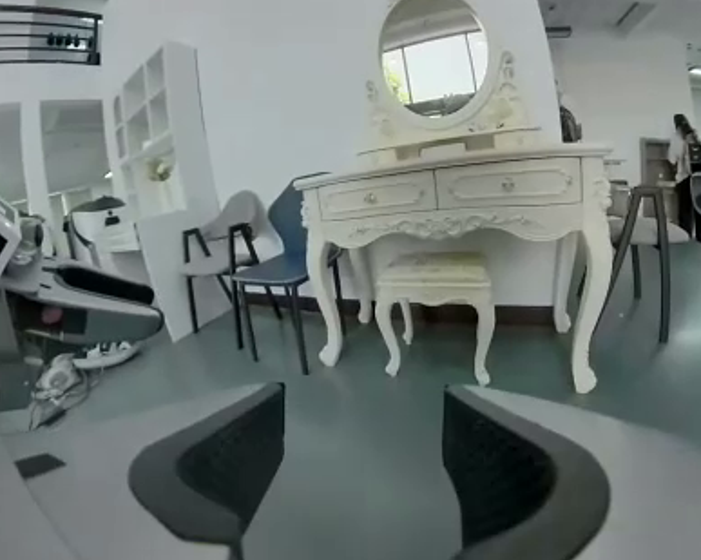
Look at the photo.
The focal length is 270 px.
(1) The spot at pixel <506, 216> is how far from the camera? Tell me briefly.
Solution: Depth: 59.4 cm.
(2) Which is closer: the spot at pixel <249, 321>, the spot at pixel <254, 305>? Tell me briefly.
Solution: The closer one is the spot at pixel <249, 321>.
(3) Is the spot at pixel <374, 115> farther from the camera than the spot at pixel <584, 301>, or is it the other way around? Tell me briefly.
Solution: Looks like the spot at pixel <374, 115>.
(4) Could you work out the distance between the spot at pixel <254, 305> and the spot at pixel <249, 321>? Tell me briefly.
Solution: Roughly 61.8 cm.
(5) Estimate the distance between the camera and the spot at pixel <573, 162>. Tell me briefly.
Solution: It's roughly 46.8 cm from the lens.
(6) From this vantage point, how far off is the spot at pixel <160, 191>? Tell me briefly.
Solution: Somewhere near 147.5 cm.
